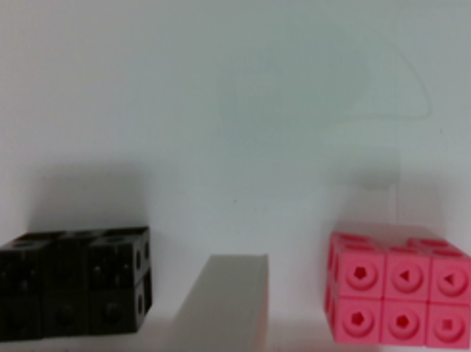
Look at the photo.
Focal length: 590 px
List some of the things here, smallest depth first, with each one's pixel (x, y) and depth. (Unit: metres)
1. black cube block: [66, 314]; 0.247 m
2. black cube block: [66, 260]; 0.248 m
3. black cube block: [114, 262]; 0.250 m
4. black cube block: [118, 310]; 0.251 m
5. pink cube block: [356, 264]; 0.255 m
6. pink cube block: [350, 320]; 0.255 m
7. pink cube block: [408, 270]; 0.256 m
8. pink cube block: [404, 322]; 0.259 m
9. black cube block: [50, 235]; 0.272 m
10. black cube block: [143, 231]; 0.274 m
11. black cube block: [148, 291]; 0.278 m
12. pink cube block: [416, 243]; 0.283 m

